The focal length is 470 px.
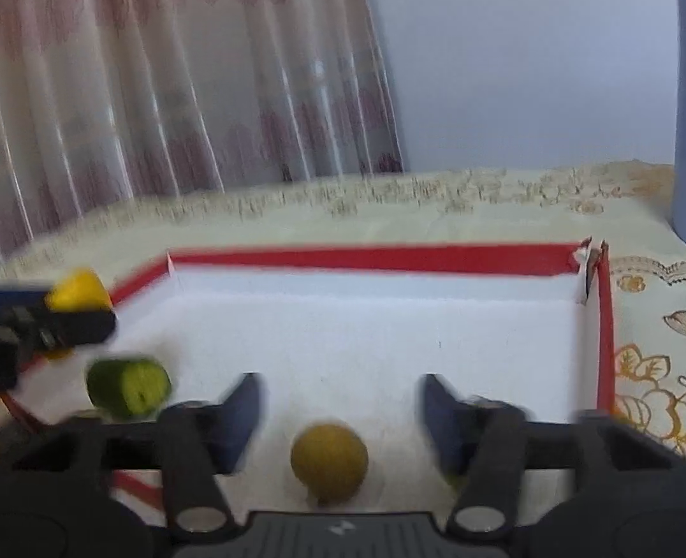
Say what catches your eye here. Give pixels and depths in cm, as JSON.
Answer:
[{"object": "round brownish-yellow fruit", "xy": [329, 461], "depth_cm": 16.1}, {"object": "red-rimmed tray", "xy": [373, 259], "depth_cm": 29.5}]

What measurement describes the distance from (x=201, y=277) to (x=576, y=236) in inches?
11.55

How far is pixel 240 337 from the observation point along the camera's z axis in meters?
0.30

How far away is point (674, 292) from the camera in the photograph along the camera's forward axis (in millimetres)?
235

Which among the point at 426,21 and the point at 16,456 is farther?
the point at 426,21

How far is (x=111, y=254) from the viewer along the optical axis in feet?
1.75

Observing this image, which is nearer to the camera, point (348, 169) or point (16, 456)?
point (16, 456)

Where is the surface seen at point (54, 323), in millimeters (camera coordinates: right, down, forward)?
(-108, 17, 154)

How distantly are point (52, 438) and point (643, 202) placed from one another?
0.44m

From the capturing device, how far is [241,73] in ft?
3.37

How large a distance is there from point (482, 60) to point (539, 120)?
0.652 ft

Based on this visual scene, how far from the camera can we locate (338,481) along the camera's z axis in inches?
6.28

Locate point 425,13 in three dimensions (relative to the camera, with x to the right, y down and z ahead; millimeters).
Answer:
(210, -673, 1060)

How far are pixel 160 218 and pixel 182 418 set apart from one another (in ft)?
1.97

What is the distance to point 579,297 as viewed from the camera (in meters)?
0.24

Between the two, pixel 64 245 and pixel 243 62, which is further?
pixel 243 62

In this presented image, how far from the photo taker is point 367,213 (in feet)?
1.53

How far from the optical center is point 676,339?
20.0cm
